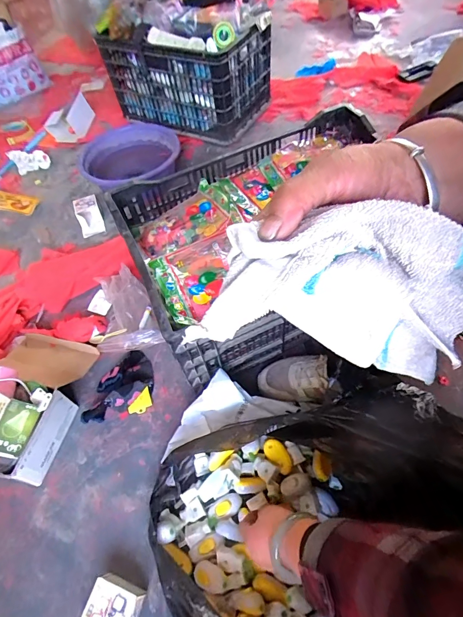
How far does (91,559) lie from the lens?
1.858ft

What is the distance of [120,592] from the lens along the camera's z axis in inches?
19.57

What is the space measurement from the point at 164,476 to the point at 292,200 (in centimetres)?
54.5

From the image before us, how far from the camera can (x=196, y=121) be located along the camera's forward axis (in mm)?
1197

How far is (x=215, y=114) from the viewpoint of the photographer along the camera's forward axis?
1125mm

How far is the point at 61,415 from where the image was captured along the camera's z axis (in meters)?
0.659

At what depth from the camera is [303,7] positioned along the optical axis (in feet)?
5.967

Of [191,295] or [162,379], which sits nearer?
[191,295]

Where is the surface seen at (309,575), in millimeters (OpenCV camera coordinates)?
(72, 247, 326)

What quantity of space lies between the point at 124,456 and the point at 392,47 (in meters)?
1.838

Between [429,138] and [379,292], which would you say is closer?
[379,292]

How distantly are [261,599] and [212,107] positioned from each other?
123.0cm

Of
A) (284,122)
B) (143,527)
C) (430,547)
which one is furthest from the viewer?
(284,122)

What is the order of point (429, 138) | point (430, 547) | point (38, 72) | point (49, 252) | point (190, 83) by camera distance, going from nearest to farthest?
point (429, 138) < point (430, 547) < point (49, 252) < point (190, 83) < point (38, 72)

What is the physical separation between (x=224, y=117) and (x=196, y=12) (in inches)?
10.76

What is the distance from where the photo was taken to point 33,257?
1.045 metres

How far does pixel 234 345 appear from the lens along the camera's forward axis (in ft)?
2.000

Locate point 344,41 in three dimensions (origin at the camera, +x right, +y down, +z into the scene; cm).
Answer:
(48.7, -115.2, 151.8)

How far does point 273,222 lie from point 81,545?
641mm

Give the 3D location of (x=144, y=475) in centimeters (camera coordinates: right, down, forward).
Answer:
(-15.5, 29.8, 62.8)

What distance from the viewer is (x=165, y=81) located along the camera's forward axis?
114.5 cm

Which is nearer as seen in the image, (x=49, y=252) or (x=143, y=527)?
(x=143, y=527)

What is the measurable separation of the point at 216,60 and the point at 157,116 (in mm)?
346
